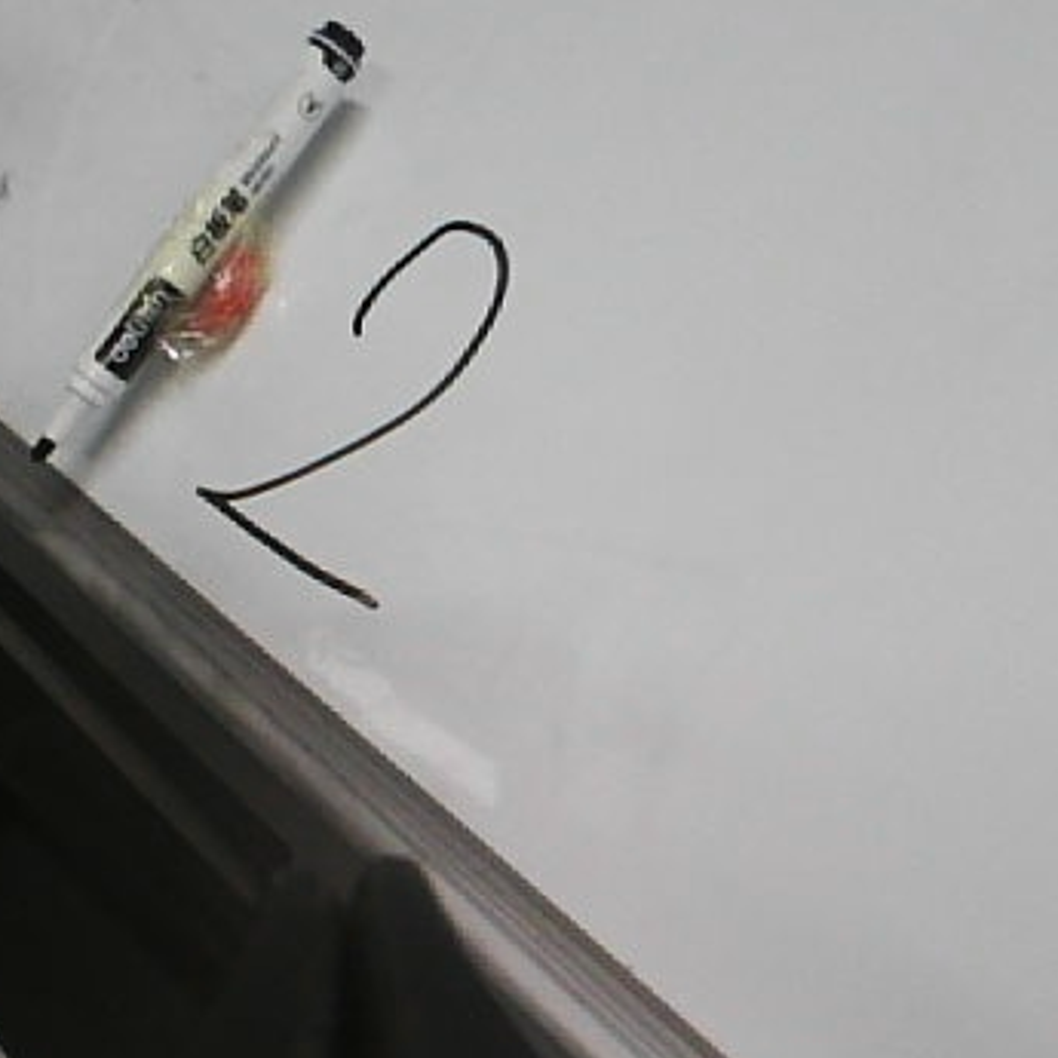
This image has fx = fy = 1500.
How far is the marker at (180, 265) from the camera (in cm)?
38.7
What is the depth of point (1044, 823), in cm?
26.2
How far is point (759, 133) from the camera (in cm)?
33.7
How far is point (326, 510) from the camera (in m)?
0.37
